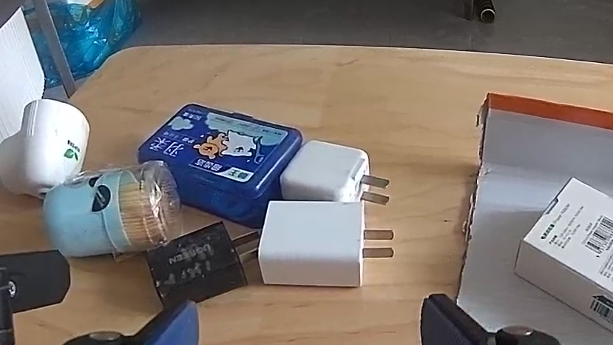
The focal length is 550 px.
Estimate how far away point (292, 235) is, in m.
0.257
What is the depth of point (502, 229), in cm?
27.6
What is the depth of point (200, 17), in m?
1.363
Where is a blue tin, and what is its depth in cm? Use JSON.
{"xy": [224, 159], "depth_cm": 29.6}
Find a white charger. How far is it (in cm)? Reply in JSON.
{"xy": [310, 243], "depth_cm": 25.3}
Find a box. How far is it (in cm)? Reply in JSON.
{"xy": [594, 252], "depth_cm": 22.6}
